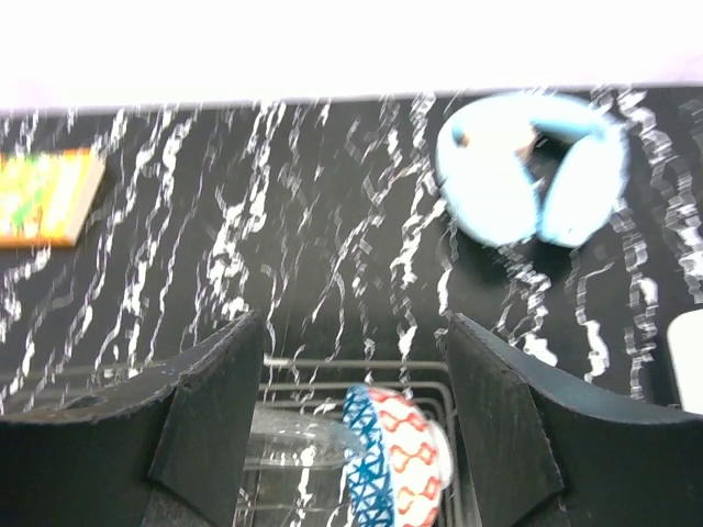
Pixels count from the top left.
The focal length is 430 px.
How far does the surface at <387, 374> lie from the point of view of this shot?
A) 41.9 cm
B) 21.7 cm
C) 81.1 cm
A
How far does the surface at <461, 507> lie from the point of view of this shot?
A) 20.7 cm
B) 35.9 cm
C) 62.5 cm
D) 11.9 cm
B
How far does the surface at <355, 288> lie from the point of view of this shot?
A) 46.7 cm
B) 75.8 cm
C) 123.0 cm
A
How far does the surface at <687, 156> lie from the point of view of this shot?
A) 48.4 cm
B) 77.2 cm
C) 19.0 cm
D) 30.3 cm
A
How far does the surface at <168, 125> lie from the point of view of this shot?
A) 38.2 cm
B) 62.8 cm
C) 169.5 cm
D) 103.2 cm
B
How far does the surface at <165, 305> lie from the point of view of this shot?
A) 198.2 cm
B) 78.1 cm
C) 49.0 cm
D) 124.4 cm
C
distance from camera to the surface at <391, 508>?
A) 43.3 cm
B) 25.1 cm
B
